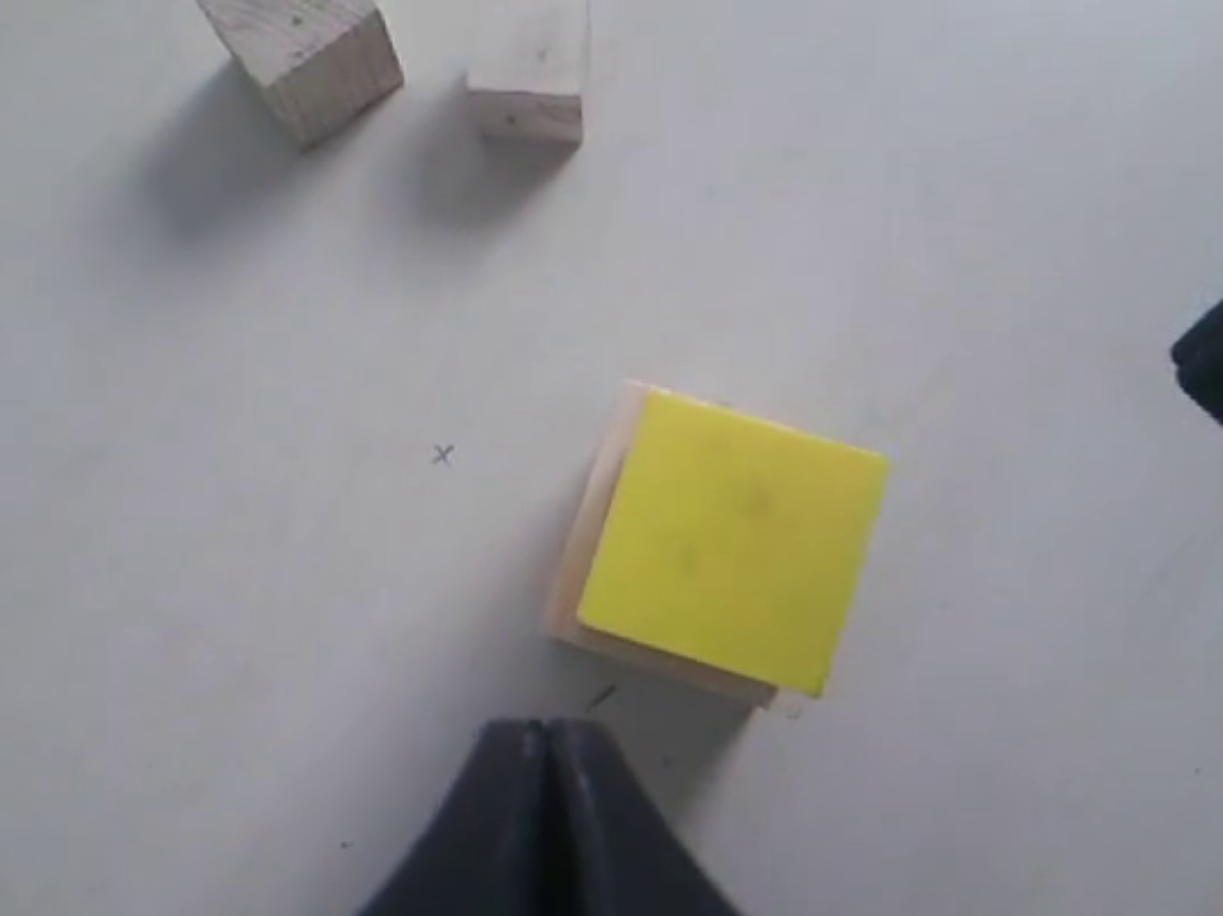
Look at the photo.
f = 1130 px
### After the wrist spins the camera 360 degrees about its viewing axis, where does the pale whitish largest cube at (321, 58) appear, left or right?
Left

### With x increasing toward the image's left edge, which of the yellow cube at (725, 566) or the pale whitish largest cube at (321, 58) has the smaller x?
The yellow cube

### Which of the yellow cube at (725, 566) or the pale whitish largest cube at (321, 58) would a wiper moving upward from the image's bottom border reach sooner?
The yellow cube

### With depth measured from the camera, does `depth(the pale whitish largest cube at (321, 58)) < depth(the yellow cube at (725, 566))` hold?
No

